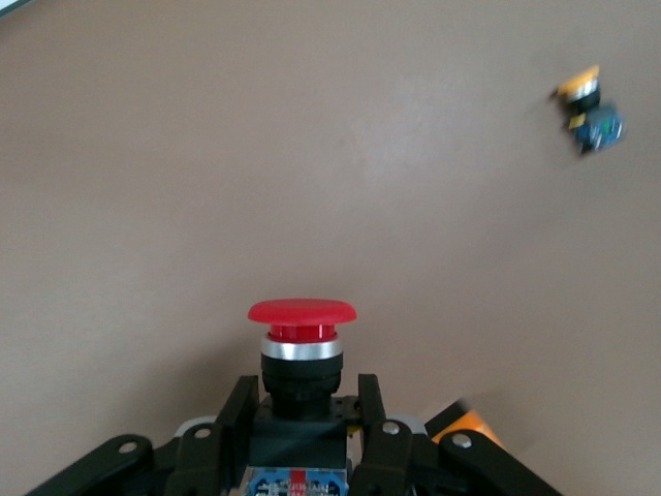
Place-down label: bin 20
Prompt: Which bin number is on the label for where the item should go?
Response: Bin 20

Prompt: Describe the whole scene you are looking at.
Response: A black gripper is at the bottom of the view, with a red mushroom-shaped push button between its fingers. A second, blurry push button with a yellow-orange cap and a blue base lies at the upper right on a plain beige surface.

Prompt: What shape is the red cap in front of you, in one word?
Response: Mushroom

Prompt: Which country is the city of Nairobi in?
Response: Kenya

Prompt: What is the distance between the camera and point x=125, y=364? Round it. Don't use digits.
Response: Forty-four centimetres

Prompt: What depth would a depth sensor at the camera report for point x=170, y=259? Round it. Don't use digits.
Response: Forty-three centimetres

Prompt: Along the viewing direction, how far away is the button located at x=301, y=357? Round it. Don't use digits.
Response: Thirteen centimetres

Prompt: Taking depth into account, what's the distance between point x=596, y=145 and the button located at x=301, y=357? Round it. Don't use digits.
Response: Forty-two centimetres

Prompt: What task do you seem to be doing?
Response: I seem to be picking up or moving a red push button.

